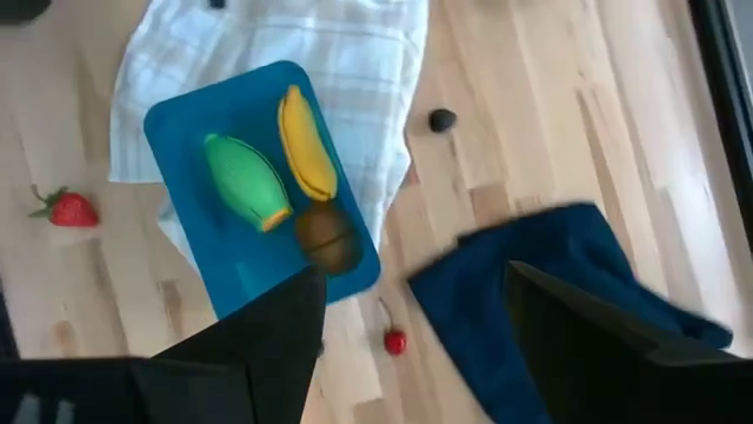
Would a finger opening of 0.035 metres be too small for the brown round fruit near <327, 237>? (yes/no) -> Yes
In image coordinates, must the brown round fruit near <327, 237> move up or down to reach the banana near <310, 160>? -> up
